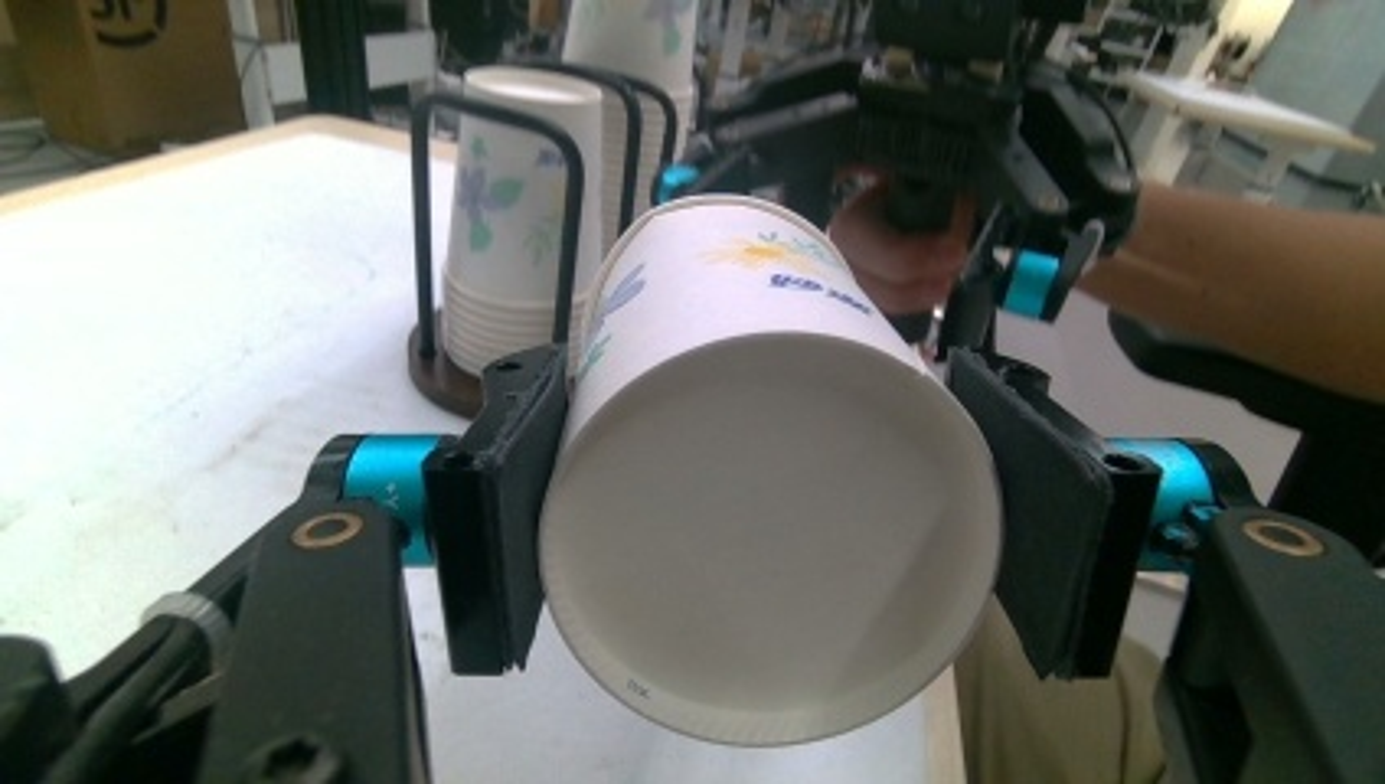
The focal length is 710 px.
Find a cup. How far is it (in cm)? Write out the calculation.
Location: (772, 524)
Edges: (566, 434), (998, 524)
Span in the image = sqrt((998 - 566)^2 + (524 - 434)^2) = 441 px
Real span: about 5.0 cm
Depth = focal length * real span / span in the image = 710 * 5.0 / 441 = 8.0 cm
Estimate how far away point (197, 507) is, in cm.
24.2
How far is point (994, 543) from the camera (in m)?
0.081
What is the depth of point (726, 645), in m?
0.084
